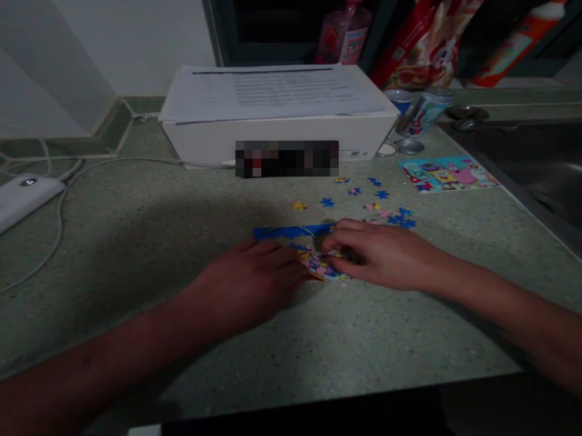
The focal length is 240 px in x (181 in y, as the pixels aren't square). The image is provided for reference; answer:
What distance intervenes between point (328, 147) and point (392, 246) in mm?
235

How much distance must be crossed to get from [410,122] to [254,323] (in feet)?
1.733

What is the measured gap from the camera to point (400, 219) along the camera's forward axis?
1.223ft

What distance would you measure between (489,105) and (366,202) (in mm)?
551

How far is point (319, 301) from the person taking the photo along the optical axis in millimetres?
300

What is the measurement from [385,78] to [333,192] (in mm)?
413

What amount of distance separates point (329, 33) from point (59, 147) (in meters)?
0.545

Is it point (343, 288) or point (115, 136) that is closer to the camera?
point (343, 288)

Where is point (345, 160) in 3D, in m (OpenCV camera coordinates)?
(0.100, -0.142, 0.436)

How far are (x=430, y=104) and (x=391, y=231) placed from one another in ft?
1.178

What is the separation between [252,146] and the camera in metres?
0.378

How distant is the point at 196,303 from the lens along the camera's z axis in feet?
0.737

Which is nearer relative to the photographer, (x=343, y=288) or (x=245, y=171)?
(x=343, y=288)

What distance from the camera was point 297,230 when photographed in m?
0.352

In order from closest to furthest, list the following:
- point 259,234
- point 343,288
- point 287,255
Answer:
point 287,255, point 343,288, point 259,234

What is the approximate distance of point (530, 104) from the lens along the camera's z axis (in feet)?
1.949

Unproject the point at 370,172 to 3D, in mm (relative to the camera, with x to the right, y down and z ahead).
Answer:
(143, -110, 431)

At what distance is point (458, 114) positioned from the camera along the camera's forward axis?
0.532m

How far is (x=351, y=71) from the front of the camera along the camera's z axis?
1.356ft

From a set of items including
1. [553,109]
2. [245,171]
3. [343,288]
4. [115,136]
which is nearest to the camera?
[343,288]

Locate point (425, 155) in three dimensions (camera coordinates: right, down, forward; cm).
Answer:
(26.4, -16.4, 46.7)

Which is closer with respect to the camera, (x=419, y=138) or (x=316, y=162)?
(x=316, y=162)

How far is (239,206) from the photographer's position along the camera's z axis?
373 millimetres
